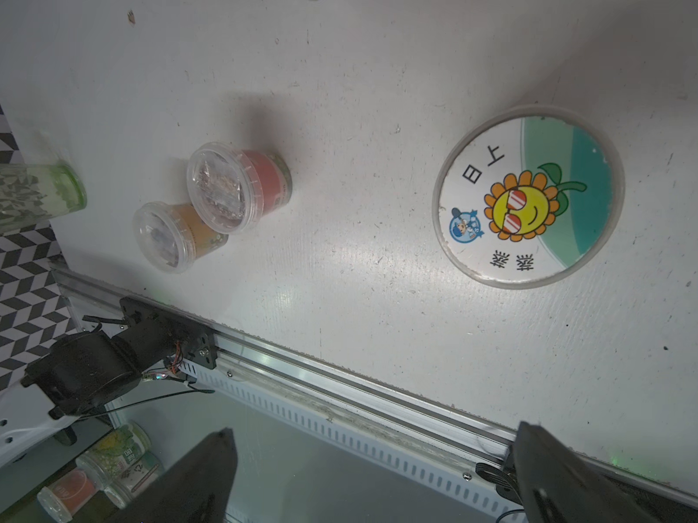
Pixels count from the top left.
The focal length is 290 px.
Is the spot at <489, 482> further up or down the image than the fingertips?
Down.
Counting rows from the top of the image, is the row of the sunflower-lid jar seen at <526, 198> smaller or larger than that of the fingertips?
Smaller.
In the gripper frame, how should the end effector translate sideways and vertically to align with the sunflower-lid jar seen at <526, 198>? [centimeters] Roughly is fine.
Right by 8 centimeters and up by 6 centimeters.
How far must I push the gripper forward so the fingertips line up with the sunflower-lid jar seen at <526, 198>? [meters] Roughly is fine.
0.08 meters.
